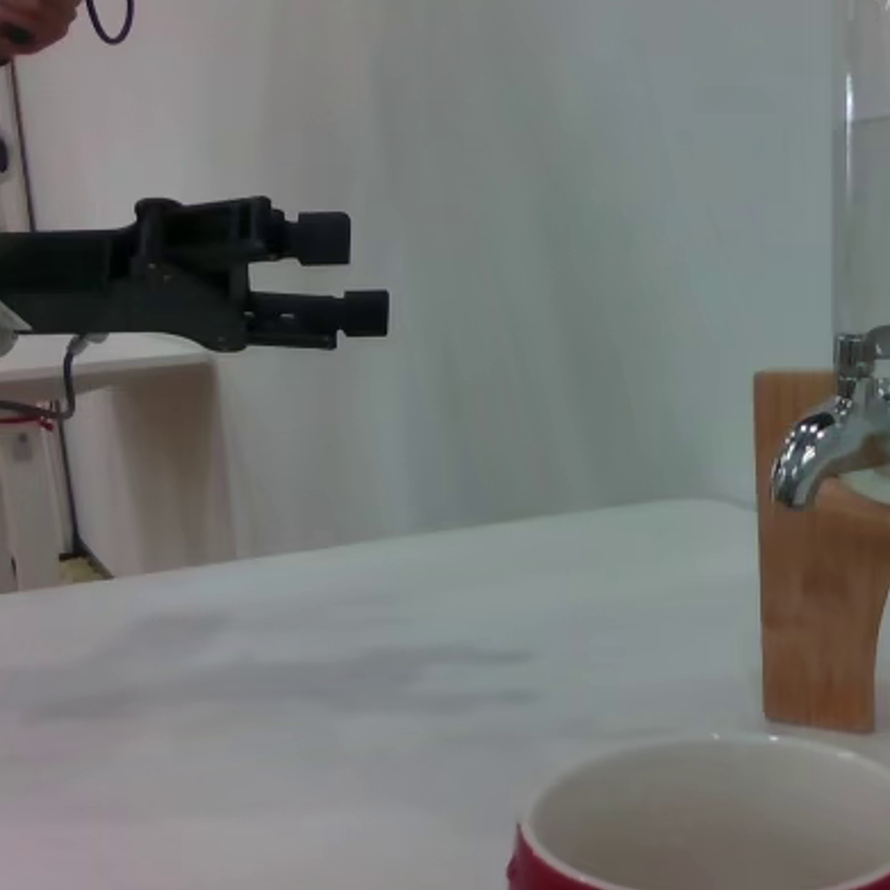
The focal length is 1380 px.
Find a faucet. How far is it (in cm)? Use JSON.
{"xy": [888, 424], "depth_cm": 45.2}
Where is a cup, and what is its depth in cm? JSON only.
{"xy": [759, 868], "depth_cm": 29.6}
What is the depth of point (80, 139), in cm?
319.5
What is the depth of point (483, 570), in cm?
86.3
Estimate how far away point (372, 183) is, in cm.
158.1
